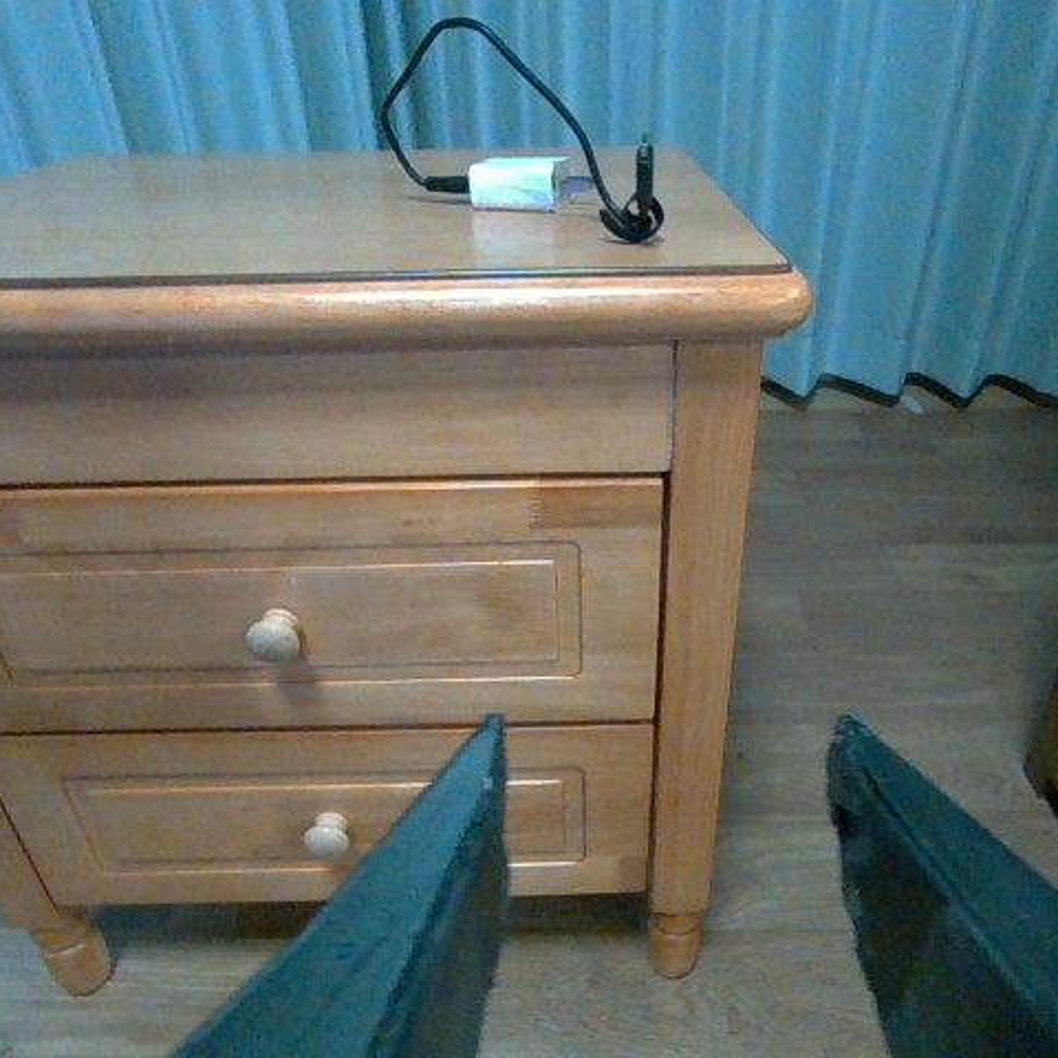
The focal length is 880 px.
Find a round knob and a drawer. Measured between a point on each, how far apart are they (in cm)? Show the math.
Round knob: pixel (274, 640), depth ≈ 41.5 cm
Drawer: pixel (444, 605), depth ≈ 43.0 cm
Gap across the image ≈ 8.0 cm
Depth gap = 43.0 - 41.5 = 1.5 cm
Straight-line distance = √(gap across the image² + depth gap²) = √(8.0² + 1.5²) = 8.1 cm
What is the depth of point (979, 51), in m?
1.157
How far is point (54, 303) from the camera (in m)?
0.341
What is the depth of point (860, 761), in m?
0.089
